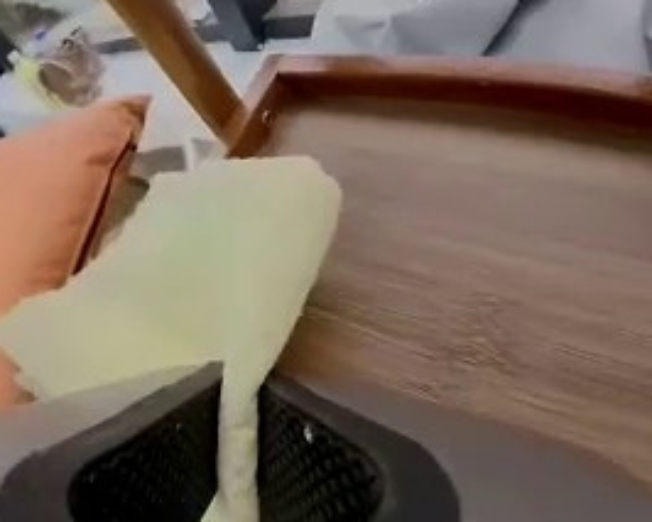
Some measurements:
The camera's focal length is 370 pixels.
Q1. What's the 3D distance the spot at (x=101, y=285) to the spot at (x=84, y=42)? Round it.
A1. approx 107 cm

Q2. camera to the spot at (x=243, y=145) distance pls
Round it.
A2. That's 14 cm.

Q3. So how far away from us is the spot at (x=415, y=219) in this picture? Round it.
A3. It's roughly 12 cm from the lens.

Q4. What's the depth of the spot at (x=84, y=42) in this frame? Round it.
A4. The depth is 77 cm.

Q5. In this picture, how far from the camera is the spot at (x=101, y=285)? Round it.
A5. Its depth is about 12 cm.

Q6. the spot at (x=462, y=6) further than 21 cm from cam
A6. yes

